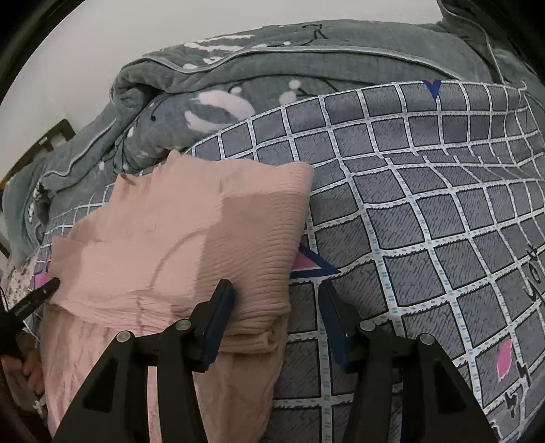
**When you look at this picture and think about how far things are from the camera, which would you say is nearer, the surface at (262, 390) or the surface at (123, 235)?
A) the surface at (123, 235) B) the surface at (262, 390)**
B

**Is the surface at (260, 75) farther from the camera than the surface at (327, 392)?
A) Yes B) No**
A

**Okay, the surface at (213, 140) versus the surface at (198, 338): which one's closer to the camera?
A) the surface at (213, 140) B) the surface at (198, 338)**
B

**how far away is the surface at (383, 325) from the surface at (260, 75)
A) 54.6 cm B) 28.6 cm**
B

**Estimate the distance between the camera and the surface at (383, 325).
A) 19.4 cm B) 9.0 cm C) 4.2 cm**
B

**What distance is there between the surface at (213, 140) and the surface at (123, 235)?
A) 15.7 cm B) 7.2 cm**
A

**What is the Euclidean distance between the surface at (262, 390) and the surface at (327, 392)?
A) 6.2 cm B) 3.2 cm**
B

